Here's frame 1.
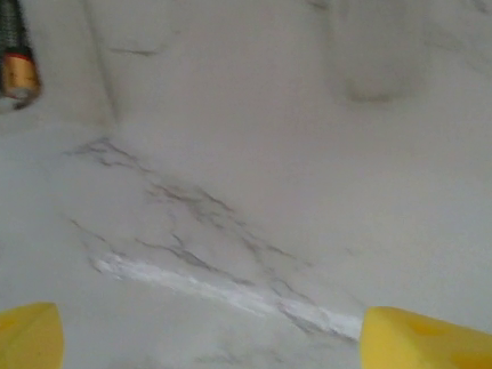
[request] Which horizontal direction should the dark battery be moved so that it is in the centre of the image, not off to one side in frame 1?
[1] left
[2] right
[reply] [2] right
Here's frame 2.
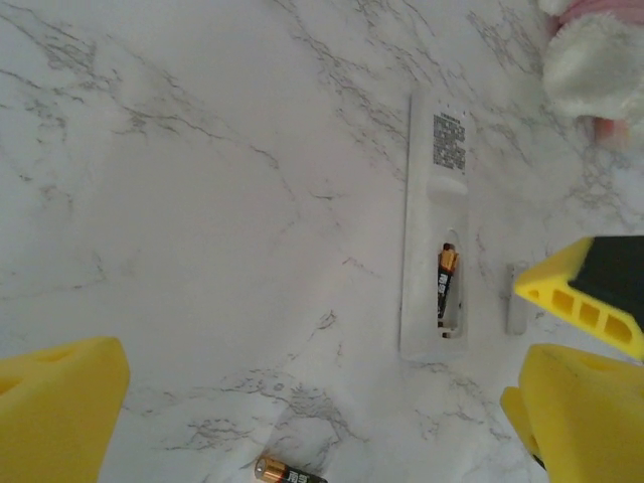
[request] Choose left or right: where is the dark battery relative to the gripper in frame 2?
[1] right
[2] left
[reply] [1] right
